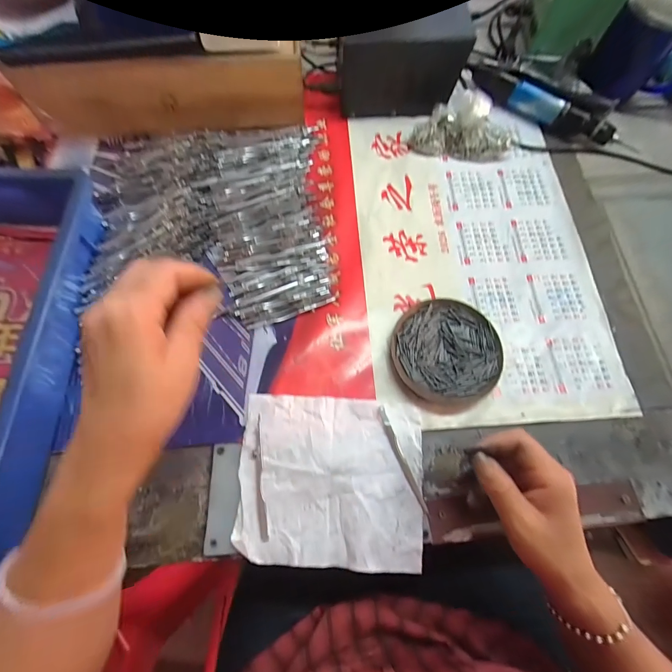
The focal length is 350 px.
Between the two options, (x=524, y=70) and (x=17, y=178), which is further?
(x=524, y=70)

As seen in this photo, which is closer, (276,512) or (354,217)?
(276,512)

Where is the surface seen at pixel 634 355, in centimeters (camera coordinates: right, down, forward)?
(33.6, 2.2, 39.5)

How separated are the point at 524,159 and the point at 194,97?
1.489ft

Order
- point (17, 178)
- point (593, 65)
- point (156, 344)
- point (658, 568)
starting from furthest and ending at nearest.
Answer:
1. point (658, 568)
2. point (593, 65)
3. point (17, 178)
4. point (156, 344)

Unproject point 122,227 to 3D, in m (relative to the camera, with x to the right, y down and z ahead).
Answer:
(-0.251, -0.127, 0.413)

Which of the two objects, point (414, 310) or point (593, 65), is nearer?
point (414, 310)

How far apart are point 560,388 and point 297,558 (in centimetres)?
31.7

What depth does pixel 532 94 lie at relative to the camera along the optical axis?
1.623 ft

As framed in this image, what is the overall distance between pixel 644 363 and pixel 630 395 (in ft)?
0.157

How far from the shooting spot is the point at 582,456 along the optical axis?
13.97 inches

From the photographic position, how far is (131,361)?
18.7 cm

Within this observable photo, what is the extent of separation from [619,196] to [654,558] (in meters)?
0.881

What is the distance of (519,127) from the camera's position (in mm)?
521

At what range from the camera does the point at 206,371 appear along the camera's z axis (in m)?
0.380

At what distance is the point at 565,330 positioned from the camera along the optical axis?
40.5 cm

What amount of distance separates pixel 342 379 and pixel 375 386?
0.036 m

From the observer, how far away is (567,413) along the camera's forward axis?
368 mm

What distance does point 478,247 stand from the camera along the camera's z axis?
0.445m

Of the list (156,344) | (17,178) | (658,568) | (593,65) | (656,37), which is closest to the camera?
(156,344)

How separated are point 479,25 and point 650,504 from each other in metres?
0.726

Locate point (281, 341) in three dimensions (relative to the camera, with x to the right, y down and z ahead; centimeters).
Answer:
(-6.1, 0.6, 39.3)

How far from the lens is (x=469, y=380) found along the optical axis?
0.367 meters
